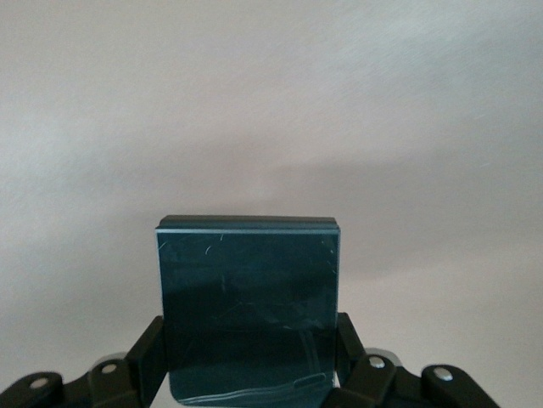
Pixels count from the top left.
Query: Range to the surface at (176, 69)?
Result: Approx. 201 mm.
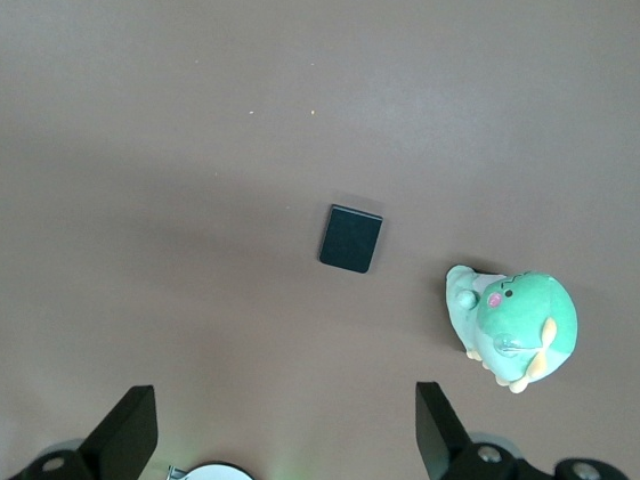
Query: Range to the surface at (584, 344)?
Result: Approx. 642 mm.
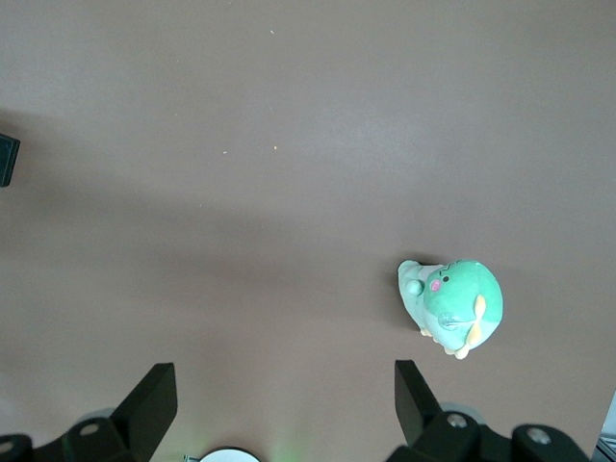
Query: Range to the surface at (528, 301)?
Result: Approx. 657 mm.
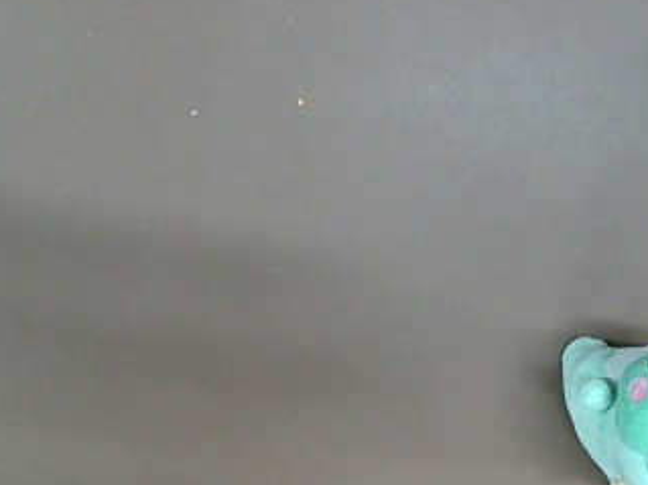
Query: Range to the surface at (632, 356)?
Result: Approx. 541 mm.
